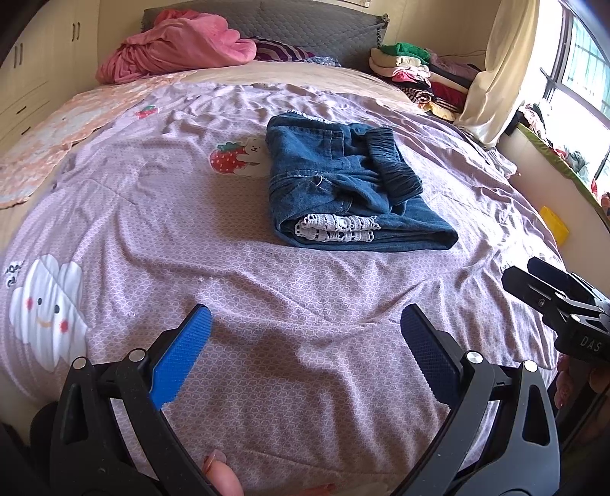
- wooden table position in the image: not in this picture
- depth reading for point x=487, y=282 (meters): 0.192
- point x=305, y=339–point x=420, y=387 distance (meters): 0.090
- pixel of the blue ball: blue ball not visible
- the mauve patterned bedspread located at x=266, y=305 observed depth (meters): 0.146
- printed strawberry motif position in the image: x=228, y=160
